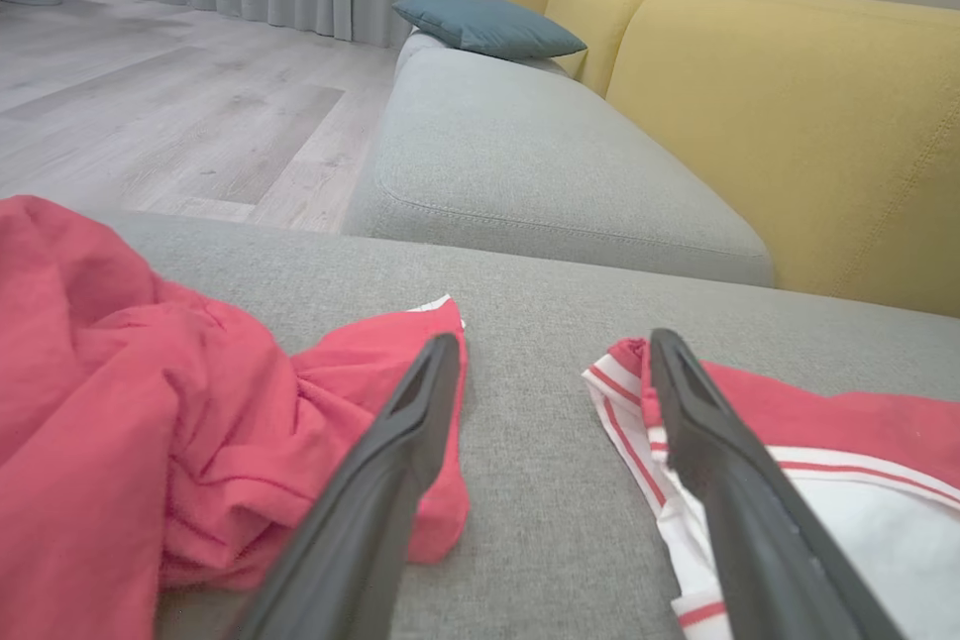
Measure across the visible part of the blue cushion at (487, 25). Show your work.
Real size ≈ 65.5 cm
Opposite edges: (392, 6), (586, 45)
Apparent size = √((586 − 392)² + (45 − 6)²) = 198 px
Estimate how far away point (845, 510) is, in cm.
18.2
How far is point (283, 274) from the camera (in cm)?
28.9
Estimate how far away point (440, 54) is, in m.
1.204
